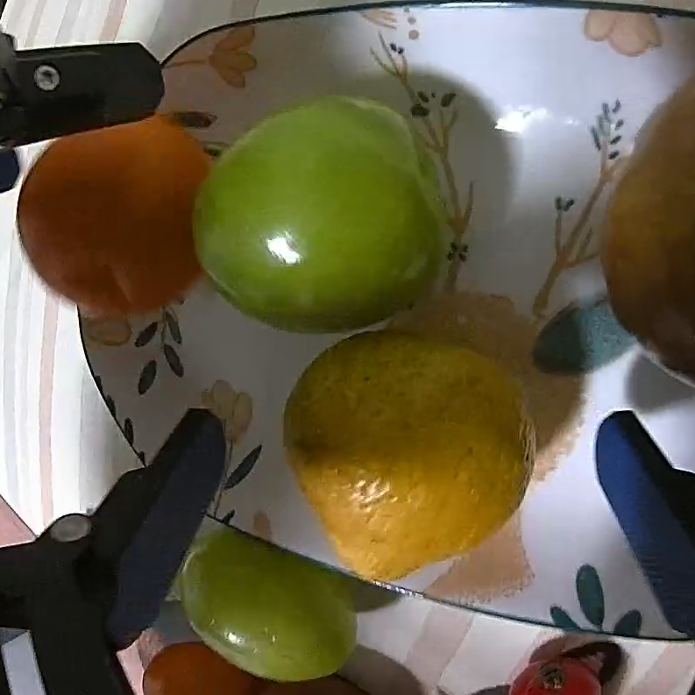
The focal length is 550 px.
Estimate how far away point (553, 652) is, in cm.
14.8
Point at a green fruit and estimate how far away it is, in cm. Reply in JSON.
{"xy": [264, 610], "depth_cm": 13.4}
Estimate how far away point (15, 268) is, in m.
0.24
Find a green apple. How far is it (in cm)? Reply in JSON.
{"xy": [321, 216], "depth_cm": 10.7}
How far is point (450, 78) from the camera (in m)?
0.14
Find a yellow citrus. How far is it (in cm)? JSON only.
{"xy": [408, 457], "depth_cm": 9.9}
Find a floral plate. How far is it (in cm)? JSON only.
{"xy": [693, 45], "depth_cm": 10.5}
